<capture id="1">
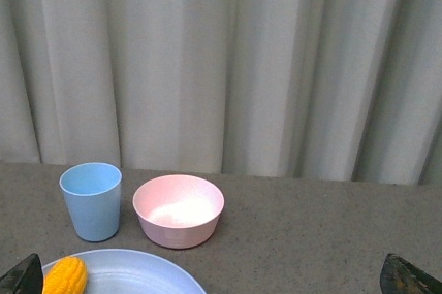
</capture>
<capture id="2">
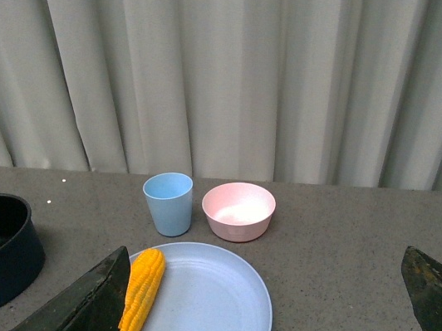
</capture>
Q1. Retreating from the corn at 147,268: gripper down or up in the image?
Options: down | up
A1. up

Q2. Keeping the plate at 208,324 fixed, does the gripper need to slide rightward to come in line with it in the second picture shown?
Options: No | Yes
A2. No

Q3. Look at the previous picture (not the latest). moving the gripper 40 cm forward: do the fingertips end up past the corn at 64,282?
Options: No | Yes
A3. Yes

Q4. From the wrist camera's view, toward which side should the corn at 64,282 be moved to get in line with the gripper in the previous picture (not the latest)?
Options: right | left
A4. right

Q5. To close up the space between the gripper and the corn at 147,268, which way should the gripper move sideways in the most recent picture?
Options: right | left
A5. left

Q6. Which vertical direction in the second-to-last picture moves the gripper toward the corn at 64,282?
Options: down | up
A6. down

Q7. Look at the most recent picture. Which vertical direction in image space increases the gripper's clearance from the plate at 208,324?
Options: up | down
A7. up

